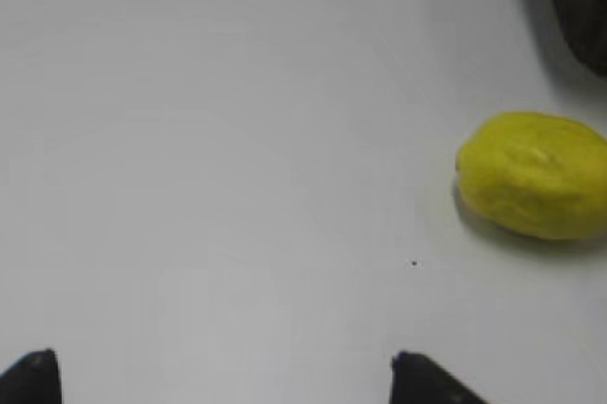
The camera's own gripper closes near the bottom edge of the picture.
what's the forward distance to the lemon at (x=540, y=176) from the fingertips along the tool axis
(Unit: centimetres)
19.4 cm.
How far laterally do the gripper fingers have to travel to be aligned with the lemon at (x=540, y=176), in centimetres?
15.4 cm to the right.
